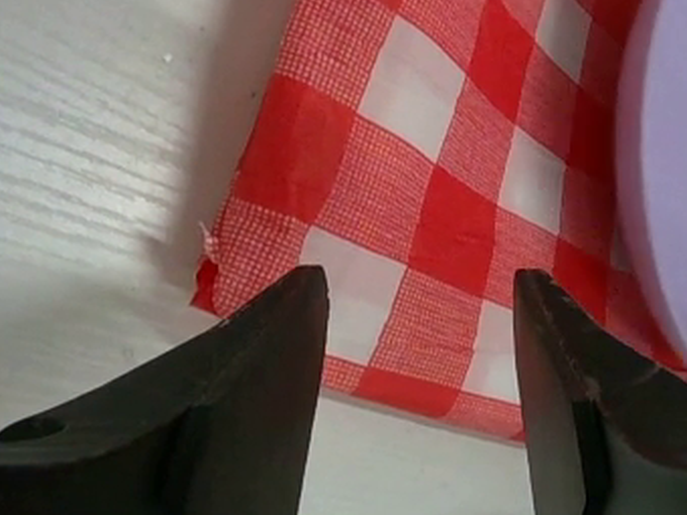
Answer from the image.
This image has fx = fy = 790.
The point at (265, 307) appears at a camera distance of 12.5 centimetres.
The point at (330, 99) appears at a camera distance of 18.5 centimetres.
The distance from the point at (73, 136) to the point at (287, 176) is 4.6 centimetres.
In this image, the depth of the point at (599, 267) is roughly 26.2 centimetres.
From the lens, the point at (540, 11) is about 23.9 centimetres away.
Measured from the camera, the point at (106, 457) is 6.7 centimetres away.
